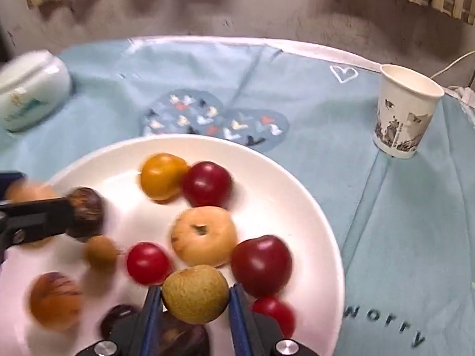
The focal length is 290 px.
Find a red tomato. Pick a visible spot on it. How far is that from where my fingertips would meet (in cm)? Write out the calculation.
Where the fingertips would meet: pixel (200, 300), depth ≈ 12.9 cm
Red tomato: pixel (147, 262), depth ≈ 18.4 cm
Ahead = object depth − fingertip depth = 18.4 − 12.9 = 5.5 cm
Right of the fingertips ≈ -3.3 cm
Down from the fingertips ≈ -1.0 cm
Total distance = √(ahead² + right² + down²) = √(5.5² + (-3.3)² + (-1.0)²) = 6.5 cm
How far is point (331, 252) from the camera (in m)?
0.17
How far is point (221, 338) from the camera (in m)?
0.17
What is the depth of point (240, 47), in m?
0.40
